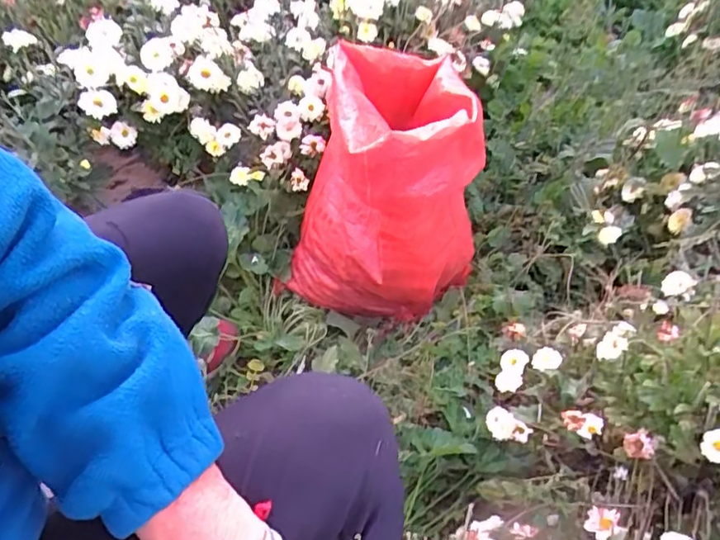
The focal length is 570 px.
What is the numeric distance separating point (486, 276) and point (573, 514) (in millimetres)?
433

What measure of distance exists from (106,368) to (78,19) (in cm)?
102.4

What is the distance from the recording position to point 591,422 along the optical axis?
0.58 m

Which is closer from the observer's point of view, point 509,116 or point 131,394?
point 131,394

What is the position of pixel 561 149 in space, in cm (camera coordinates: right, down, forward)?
(37.7, -22.4, 106.6)

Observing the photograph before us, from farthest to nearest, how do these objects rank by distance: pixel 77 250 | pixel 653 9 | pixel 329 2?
pixel 653 9, pixel 329 2, pixel 77 250

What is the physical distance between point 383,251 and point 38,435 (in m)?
0.63

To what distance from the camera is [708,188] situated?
861 millimetres

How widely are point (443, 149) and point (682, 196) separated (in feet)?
1.45

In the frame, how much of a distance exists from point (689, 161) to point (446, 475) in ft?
2.10

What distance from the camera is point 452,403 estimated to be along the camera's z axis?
2.688 feet

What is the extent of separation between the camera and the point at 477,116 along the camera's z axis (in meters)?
0.79

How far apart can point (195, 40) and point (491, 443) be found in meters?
0.84

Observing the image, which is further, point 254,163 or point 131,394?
point 254,163

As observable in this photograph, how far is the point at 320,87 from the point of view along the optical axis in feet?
3.12

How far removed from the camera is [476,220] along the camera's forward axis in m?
1.09

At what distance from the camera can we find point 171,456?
11.72 inches

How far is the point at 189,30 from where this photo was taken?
1011 millimetres

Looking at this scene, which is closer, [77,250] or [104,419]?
[104,419]

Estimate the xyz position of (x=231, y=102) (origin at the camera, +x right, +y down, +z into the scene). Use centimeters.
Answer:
(-22.9, -29.8, 101.6)

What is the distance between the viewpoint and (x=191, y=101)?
1.04m

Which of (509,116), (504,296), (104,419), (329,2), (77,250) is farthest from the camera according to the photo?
(509,116)

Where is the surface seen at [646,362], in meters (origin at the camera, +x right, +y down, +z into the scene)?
(0.293, 0.094, 0.585)
